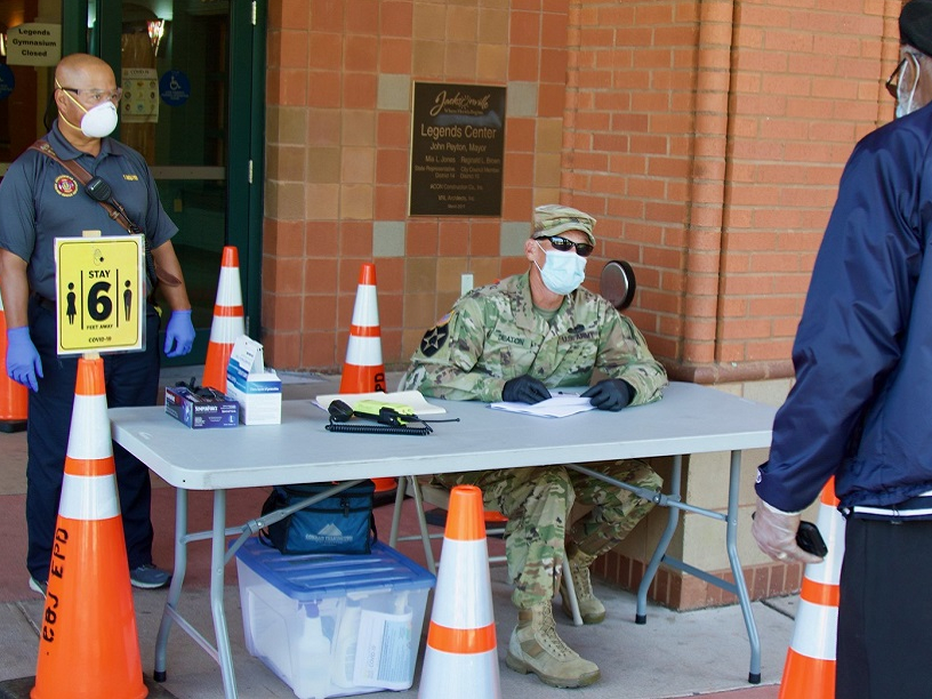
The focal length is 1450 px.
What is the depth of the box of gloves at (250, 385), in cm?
437.9
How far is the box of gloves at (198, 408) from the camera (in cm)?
432.0
